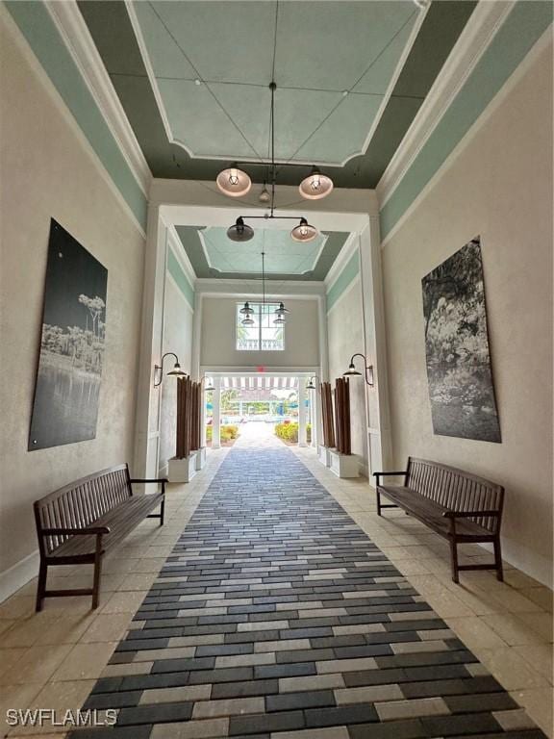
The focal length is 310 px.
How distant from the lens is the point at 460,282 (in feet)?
11.2

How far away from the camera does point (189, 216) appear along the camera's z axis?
5.68 meters

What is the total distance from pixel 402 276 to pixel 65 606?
17.8 feet

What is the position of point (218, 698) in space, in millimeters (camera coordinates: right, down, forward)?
(-292, 1648, 1553)

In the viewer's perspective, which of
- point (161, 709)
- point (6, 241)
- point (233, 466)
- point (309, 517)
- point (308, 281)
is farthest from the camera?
point (308, 281)

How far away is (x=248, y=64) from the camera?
356cm

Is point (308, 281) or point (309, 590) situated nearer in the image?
point (309, 590)

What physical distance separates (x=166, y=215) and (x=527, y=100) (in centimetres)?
513

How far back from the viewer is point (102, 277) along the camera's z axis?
3744 mm

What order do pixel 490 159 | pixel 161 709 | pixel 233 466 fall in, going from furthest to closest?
1. pixel 233 466
2. pixel 490 159
3. pixel 161 709

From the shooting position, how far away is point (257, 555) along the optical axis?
10.1ft

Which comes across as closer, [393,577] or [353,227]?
[393,577]

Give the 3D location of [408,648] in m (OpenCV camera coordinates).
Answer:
(0.79, 1.67, 1.85)

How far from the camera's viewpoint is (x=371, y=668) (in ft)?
5.62

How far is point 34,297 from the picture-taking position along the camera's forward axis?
2.63 metres

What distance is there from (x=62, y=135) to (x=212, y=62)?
188 centimetres

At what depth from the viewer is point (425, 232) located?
419 centimetres

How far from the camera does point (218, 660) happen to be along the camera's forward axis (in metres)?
1.78

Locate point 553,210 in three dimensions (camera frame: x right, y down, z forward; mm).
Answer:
(2103, -1210, 2354)

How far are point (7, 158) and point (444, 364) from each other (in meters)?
4.52

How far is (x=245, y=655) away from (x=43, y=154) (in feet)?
13.7

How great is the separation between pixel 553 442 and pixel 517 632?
1320 millimetres

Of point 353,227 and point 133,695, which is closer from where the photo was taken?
point 133,695
